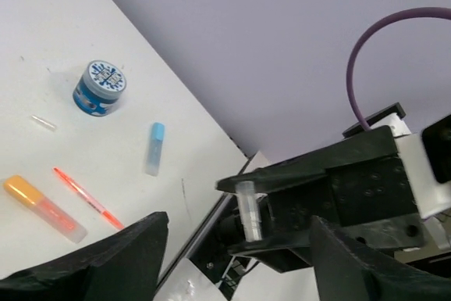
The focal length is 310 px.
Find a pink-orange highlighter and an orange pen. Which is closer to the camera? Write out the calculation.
Pink-orange highlighter: pixel (15, 184), depth ≈ 39.0 cm
Orange pen: pixel (65, 178), depth ≈ 45.3 cm
Compare the depths: 39.0 < 45.3
Answer: pink-orange highlighter
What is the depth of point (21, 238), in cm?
38.4
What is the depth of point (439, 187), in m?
0.207
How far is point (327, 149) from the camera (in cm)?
20.0
